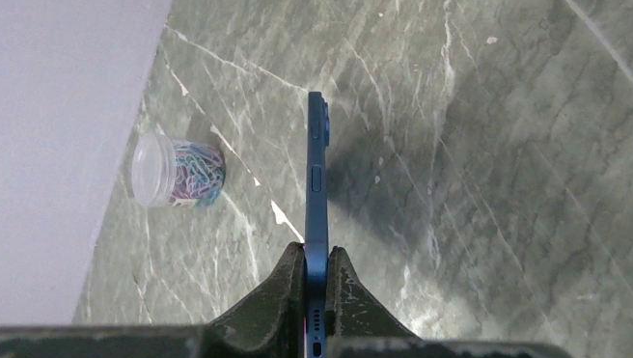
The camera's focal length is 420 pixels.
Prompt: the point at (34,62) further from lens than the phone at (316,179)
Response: Yes.

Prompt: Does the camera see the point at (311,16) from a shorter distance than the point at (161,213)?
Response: Yes.

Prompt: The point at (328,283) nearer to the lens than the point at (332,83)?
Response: Yes.

